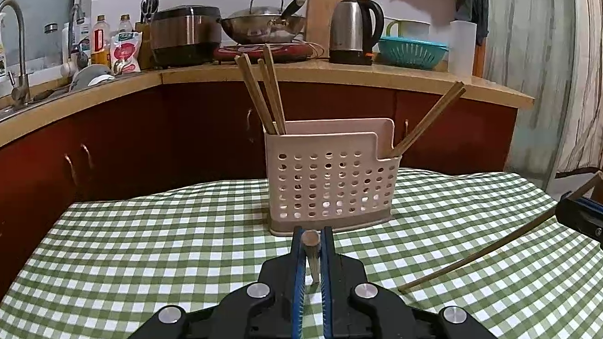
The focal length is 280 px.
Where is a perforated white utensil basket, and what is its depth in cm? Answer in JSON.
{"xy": [327, 173], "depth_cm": 35.4}
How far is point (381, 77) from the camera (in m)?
0.671
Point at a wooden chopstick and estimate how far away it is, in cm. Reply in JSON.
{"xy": [243, 60], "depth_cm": 26.3}
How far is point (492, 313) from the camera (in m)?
0.241
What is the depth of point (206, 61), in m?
0.953
